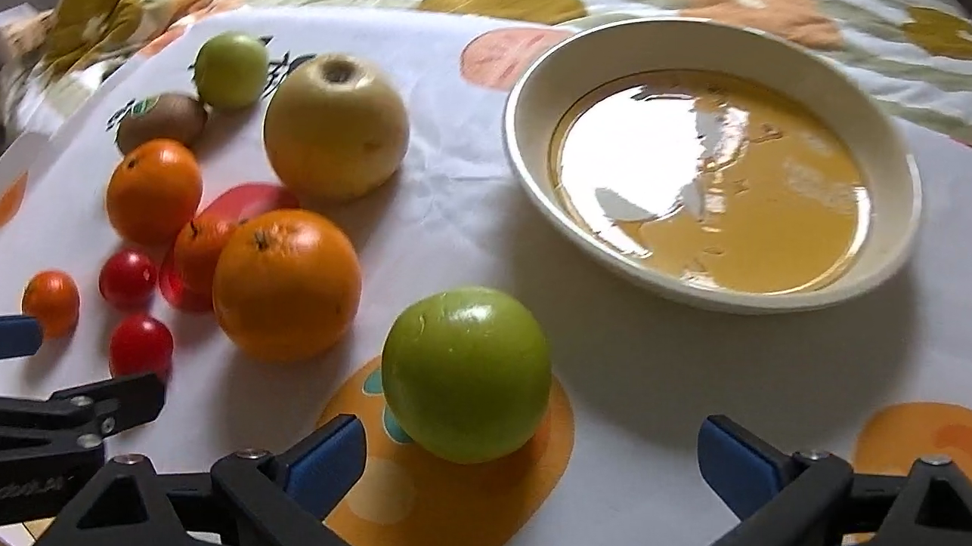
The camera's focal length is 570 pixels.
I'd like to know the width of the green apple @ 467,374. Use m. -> approx. 0.051 m
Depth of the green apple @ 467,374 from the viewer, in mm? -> approx. 160 mm
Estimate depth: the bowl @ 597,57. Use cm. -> approx. 28.2 cm
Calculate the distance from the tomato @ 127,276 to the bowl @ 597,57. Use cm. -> approx. 26.2 cm
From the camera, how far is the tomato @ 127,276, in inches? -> approx. 8.5 in
